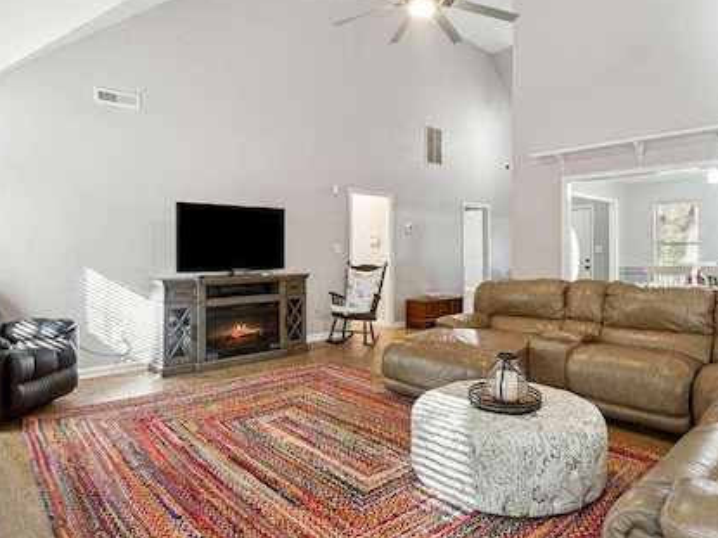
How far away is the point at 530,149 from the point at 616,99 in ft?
3.51

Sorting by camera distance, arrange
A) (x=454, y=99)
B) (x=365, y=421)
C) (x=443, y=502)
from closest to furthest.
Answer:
(x=443, y=502)
(x=365, y=421)
(x=454, y=99)

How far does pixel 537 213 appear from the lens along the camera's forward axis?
5609mm

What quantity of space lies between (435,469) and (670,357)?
1.79 m

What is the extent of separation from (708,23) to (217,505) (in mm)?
5352

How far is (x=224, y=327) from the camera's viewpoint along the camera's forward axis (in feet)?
17.8

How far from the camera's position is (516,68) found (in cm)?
578

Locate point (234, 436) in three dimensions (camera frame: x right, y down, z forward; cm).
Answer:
(-77, 105, 328)

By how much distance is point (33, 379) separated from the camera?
3.70 metres

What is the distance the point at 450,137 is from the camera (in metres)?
8.32

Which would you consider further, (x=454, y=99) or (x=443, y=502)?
(x=454, y=99)

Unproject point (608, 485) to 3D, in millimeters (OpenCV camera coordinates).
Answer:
(1256, 1082, 2471)

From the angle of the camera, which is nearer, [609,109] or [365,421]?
[365,421]

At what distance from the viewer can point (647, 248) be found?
8031 millimetres

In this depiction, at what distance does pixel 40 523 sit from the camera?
2.37 m

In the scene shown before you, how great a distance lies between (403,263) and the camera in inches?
303

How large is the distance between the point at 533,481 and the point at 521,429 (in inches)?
8.6

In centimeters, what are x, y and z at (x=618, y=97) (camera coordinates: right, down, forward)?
(266, -176, 486)

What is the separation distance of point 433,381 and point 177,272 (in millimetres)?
3004

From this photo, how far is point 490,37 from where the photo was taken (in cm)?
833

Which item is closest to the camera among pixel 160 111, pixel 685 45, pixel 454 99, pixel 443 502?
pixel 443 502

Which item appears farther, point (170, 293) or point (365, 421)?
point (170, 293)

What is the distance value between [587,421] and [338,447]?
145cm
